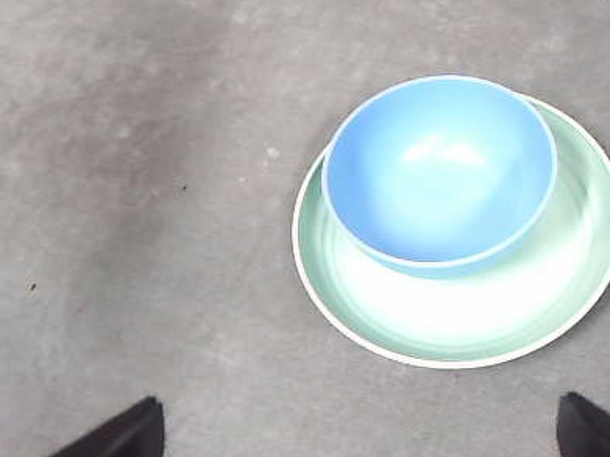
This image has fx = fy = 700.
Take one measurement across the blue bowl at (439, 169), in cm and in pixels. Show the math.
True size ≈ 13.3 cm
Edges: (363, 248), (517, 95)
Size in the image = √((517 - 363)² + (248 - 95)²) = 217 px
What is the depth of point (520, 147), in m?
0.445
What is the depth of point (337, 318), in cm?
41.4
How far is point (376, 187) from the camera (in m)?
0.470
